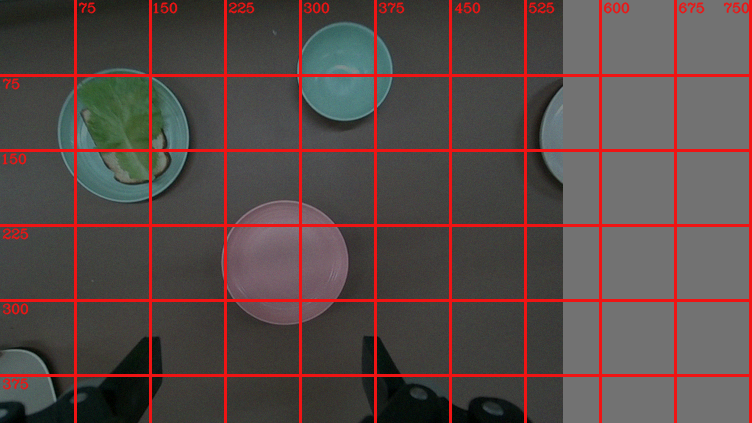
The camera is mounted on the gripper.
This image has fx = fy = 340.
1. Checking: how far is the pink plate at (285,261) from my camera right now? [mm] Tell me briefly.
Roughly 554 mm.
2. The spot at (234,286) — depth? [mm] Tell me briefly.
543 mm from the camera.
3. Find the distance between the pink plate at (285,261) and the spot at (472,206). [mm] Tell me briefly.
Estimated: 315 mm.
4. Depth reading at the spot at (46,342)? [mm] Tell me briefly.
Depth: 570 mm.
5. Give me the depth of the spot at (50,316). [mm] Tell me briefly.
Looks like 566 mm.
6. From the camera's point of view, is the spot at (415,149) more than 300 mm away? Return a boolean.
true
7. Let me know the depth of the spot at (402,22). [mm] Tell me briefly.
Looks like 521 mm.
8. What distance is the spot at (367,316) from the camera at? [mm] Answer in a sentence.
It's roughly 564 mm from the lens.
